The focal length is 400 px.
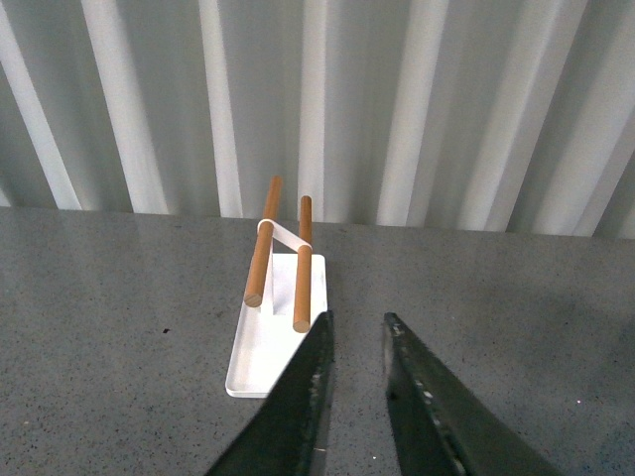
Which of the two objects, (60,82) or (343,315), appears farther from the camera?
(60,82)

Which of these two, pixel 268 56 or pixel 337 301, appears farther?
pixel 268 56

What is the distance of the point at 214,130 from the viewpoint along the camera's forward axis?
2.071ft

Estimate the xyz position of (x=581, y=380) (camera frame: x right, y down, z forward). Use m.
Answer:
(0.297, 0.153, 0.439)

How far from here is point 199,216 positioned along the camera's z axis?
72.0cm

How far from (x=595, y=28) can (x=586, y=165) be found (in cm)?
20.3

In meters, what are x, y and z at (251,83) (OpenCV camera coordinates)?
(-0.099, -0.242, 0.597)

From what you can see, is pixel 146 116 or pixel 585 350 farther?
pixel 146 116

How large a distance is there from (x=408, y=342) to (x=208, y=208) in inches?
28.08

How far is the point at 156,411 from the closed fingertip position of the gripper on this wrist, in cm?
35.1

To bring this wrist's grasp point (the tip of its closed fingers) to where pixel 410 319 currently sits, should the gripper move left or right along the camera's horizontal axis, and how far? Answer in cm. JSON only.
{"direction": "right", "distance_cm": 11.0}

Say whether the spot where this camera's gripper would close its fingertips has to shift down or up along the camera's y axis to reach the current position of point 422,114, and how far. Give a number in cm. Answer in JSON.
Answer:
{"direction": "up", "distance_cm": 22.0}

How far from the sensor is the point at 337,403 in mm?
396

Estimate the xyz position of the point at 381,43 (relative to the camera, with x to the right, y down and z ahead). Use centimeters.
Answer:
(9.4, -29.2, 57.2)

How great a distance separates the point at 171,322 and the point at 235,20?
413 millimetres

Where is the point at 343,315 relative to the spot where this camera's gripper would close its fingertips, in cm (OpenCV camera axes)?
(2.5, 7.1, 40.7)

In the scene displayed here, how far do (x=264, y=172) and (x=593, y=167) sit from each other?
0.548 metres

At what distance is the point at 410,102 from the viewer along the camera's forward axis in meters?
0.603

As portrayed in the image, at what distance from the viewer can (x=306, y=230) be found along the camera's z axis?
0.453 meters

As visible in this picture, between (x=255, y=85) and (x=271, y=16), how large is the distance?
0.097 meters

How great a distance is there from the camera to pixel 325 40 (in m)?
0.543

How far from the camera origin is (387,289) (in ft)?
1.839

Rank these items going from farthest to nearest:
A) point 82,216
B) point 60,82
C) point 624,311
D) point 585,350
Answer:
point 82,216, point 60,82, point 624,311, point 585,350

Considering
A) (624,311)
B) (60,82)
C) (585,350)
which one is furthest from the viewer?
(60,82)

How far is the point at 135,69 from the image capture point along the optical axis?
22.82 inches

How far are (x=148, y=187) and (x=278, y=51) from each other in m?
0.321

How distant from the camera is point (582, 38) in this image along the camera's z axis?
1.876 feet
